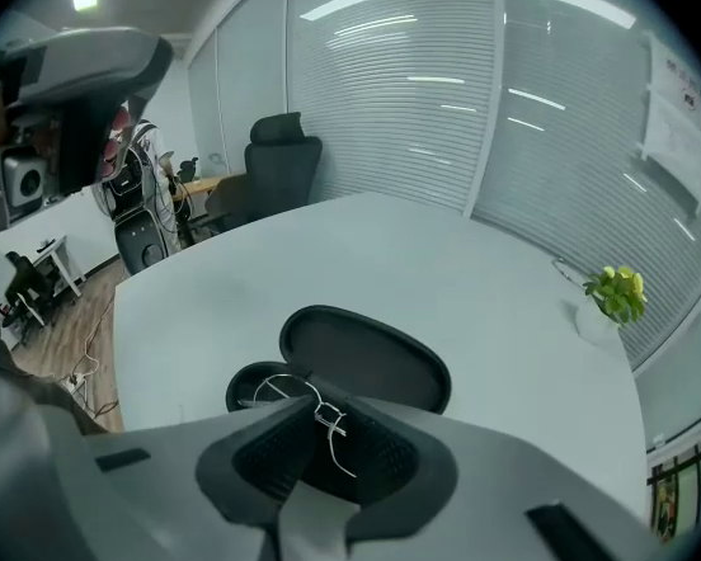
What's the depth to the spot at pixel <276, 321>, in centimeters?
23 centimeters.
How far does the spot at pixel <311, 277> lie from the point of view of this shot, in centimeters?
31 centimeters.
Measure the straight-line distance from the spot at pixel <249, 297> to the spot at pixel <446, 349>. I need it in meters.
0.28 meters.
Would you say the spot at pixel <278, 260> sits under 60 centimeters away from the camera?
Yep.
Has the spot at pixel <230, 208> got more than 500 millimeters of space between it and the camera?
Yep.
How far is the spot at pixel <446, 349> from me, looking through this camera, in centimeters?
22 centimeters.
